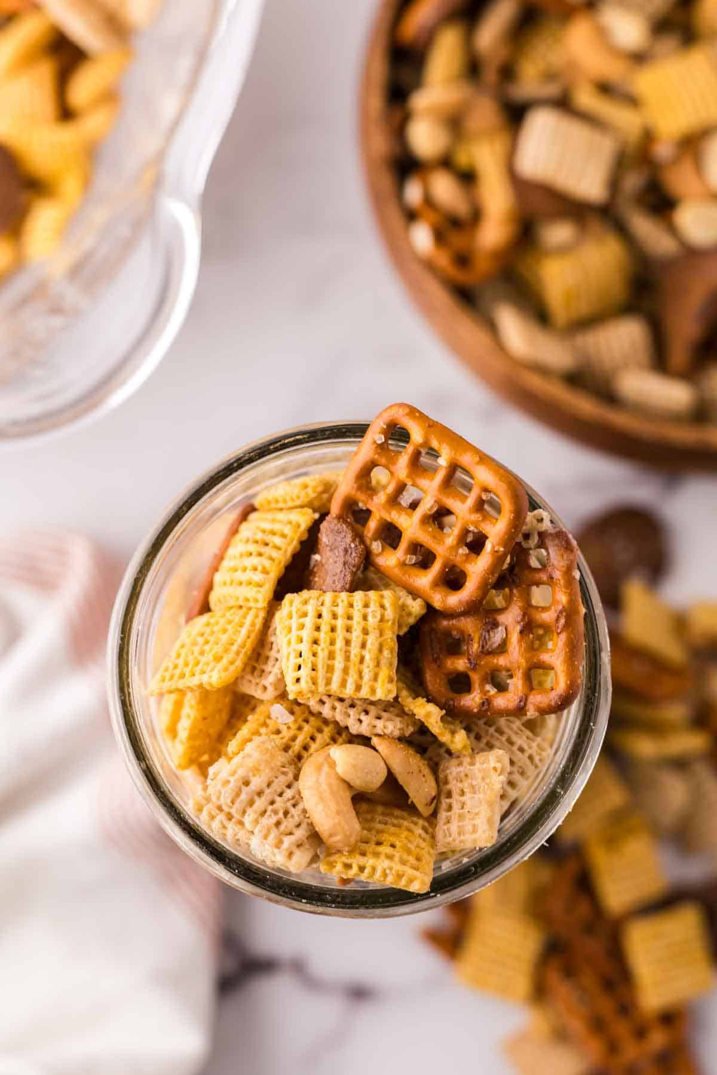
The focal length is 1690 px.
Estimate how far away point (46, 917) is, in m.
0.40
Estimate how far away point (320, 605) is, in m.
0.28
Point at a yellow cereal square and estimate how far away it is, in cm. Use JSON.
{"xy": [339, 644], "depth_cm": 27.1}
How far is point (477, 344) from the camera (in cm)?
39.2
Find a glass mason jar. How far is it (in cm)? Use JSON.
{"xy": [165, 620], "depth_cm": 32.4}
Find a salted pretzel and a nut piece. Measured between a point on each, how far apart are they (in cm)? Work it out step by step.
Salted pretzel: at (443, 513), depth ≈ 29.7 cm
Nut piece: at (329, 801), depth ≈ 27.7 cm
Offset across the image ≈ 5.1 cm
Depth offset = 29.7 - 27.7 = 2.0 cm
Distance = √(offset across the image² + depth offset²) = √(5.1² + 2.0²) = 5.5 cm
